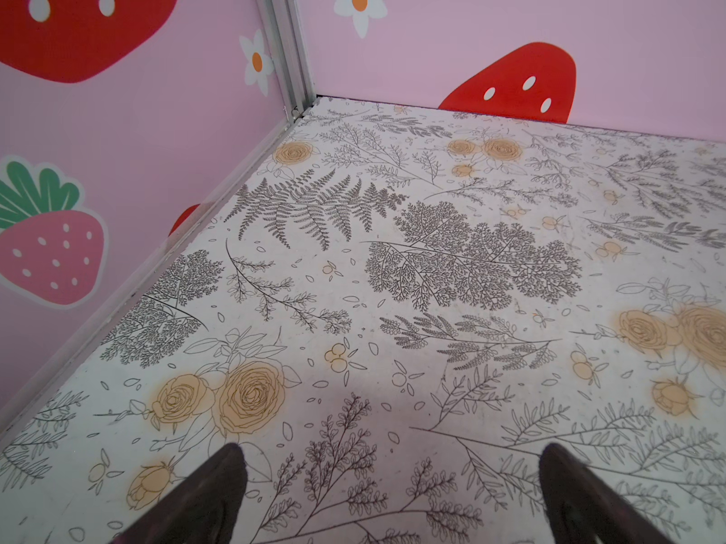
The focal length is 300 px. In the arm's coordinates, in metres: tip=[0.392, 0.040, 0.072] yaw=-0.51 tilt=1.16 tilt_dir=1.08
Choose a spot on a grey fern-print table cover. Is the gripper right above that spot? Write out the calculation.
Grey fern-print table cover: at (458, 289)
Spot straight below the gripper: (400, 487)
Offset right in the image ≈ 0.041 m
Offset up in the image ≈ 0.108 m
Image right, in the arm's axes = (cos(yaw), sin(yaw)) = (cos(-0.51), sin(-0.51)) = (0.873, -0.488)
Image up, in the arm's axes = (-sin(yaw), cos(yaw)) = (0.488, 0.873)
Move = offset right * image right + offset up * image up = 0.041 * (0.873, -0.488) + 0.108 * (0.488, 0.873) = (0.088, 0.074) m
Target = tip + move = (0.392, 0.040) + (0.088, 0.074) = (0.480, 0.114) m
Distance to move = sqrt(0.088^2 + 0.074^2) = 0.115 m
Lined up (within 0.02 m)? 0.115 >= 0.02, so no
